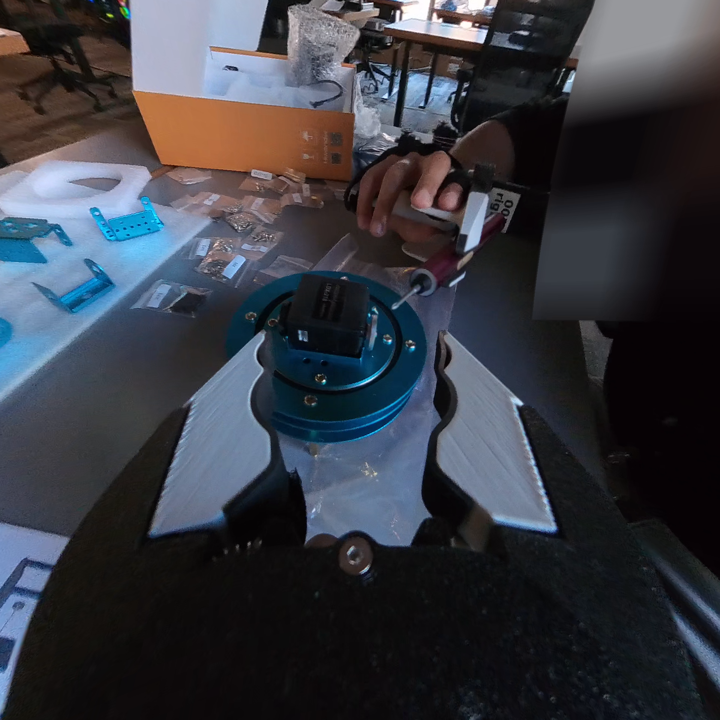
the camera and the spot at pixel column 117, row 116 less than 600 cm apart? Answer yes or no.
yes
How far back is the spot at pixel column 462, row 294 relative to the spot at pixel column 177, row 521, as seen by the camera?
27.8 cm
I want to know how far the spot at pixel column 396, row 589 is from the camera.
4.7 cm
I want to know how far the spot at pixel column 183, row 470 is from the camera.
7.0 cm
